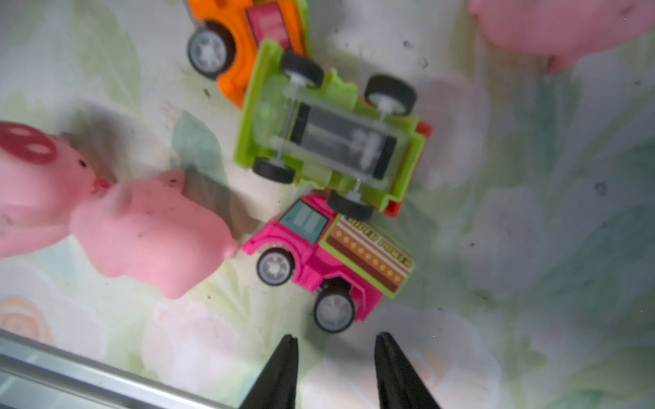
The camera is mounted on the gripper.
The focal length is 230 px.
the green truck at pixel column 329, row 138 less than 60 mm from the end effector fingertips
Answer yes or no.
no
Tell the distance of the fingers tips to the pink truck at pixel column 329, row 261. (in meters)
0.039 m
